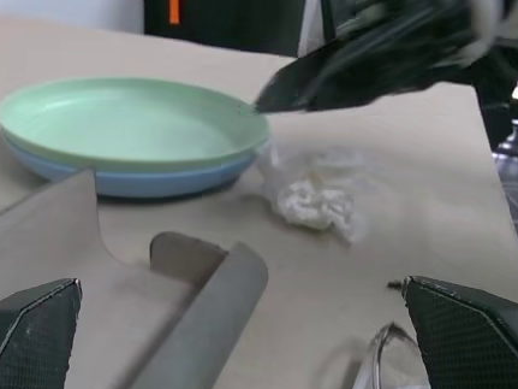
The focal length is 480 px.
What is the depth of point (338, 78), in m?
0.235
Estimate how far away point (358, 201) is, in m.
0.317
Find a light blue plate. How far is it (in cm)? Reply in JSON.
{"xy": [125, 184], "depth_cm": 27.8}
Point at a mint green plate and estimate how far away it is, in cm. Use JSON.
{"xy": [214, 130], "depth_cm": 37.8}
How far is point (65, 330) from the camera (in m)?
0.092
